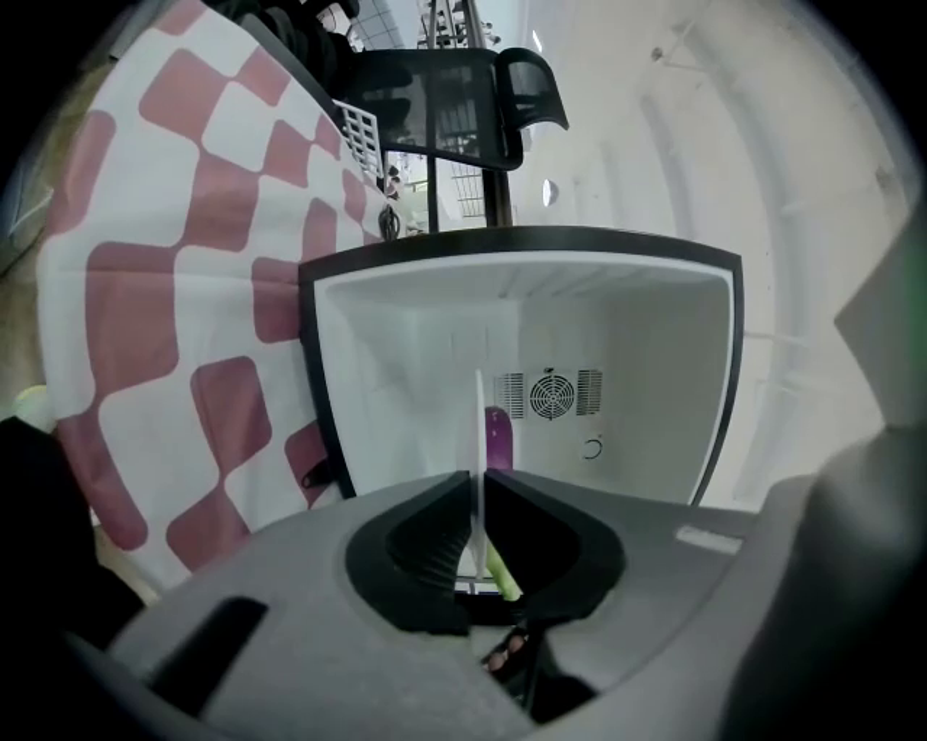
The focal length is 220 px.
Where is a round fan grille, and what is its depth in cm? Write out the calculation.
Position in the image: (552, 395)
Opposite edges: (535, 412), (567, 380)
Span in the image = √((567 - 535)² + (412 - 380)²) = 45 px
Actual span ≈ 8.5 cm
Depth = focal length · actual span / span in the image = 220 · 8.5 / 45 = 41.6 cm
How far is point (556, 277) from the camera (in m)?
0.206
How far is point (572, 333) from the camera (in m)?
0.369
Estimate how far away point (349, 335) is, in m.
0.220
